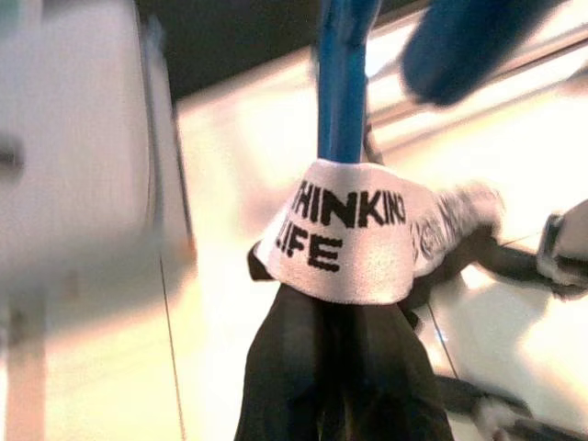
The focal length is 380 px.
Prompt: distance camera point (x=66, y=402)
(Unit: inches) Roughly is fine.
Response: 31 inches

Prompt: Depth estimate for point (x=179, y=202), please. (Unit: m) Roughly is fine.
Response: 0.69 metres

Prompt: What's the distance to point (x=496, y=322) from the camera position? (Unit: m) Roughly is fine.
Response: 0.64 metres

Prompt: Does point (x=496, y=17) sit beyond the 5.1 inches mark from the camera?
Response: nope

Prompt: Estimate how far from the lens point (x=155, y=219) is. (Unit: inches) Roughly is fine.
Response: 23 inches

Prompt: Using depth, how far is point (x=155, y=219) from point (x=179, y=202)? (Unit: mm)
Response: 107 millimetres

